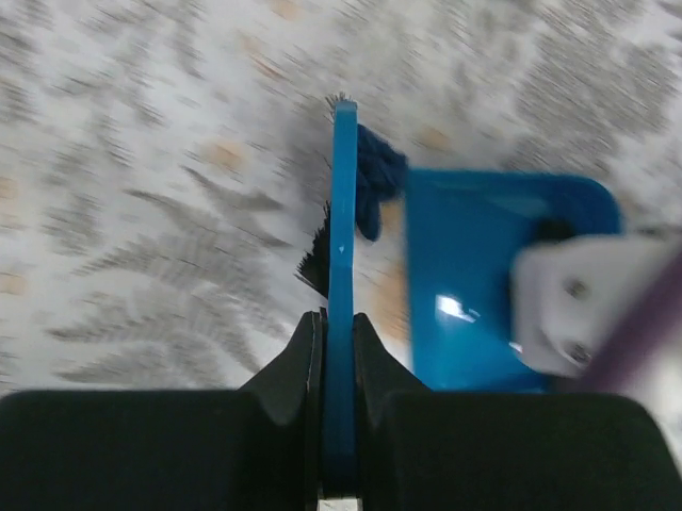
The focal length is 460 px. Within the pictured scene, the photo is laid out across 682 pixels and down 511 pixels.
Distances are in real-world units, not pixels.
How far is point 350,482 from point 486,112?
21.4 centimetres

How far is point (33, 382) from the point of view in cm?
20.5

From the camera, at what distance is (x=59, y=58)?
0.20 meters

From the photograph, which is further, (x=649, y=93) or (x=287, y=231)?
(x=649, y=93)

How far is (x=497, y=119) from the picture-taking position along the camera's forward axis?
251 millimetres

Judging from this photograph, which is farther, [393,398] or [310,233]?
[310,233]

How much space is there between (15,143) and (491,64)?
235mm

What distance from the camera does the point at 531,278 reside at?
0.504 ft

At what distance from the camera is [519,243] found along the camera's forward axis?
252 millimetres

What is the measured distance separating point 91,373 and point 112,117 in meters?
0.12

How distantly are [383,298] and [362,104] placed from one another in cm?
10.0

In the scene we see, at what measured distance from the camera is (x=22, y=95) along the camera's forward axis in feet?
0.65

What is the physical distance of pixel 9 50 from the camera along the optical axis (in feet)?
0.64

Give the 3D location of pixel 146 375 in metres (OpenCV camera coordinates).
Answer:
(-0.092, 0.057, 0.216)

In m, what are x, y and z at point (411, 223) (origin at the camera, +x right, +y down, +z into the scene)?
(0.037, -0.017, 0.240)

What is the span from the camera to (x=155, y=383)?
0.22m

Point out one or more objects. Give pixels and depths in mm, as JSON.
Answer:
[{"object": "blue dustpan", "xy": [480, 277], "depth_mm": 249}, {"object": "blue brush", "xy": [342, 202], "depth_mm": 129}, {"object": "navy paper scrap", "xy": [378, 176], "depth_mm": 212}]
